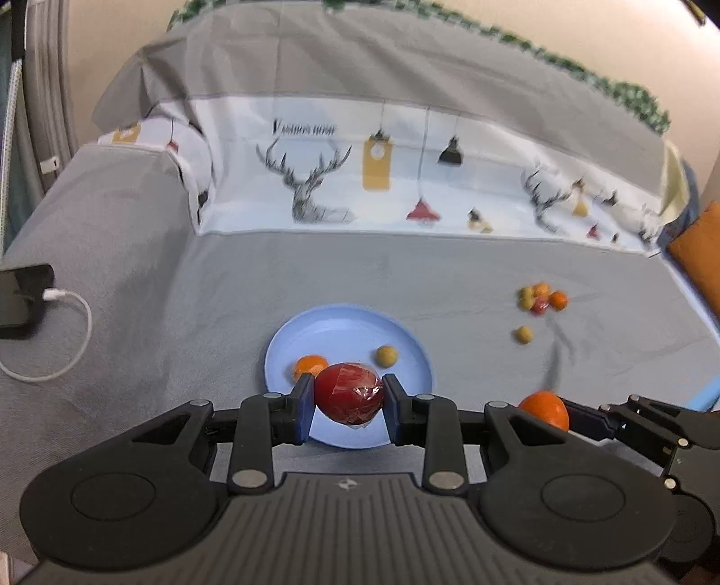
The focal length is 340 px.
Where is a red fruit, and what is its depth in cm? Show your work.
Location: (348, 390)
Endpoints: (348, 363), (348, 425)
Apparent span = 425 - 363 = 62 px
Physical span: about 2.6 cm
Distance = focal length * physical span / apparent span = 340 * 2.6 / 62 = 14.3 cm
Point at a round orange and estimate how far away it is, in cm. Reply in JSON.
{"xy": [558, 299], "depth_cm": 55.3}
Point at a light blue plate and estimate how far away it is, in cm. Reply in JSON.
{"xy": [333, 332], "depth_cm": 43.2}
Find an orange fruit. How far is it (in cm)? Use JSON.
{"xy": [543, 405], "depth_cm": 16.8}
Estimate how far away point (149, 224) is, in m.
0.355
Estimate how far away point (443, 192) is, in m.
0.717
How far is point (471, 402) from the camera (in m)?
0.395
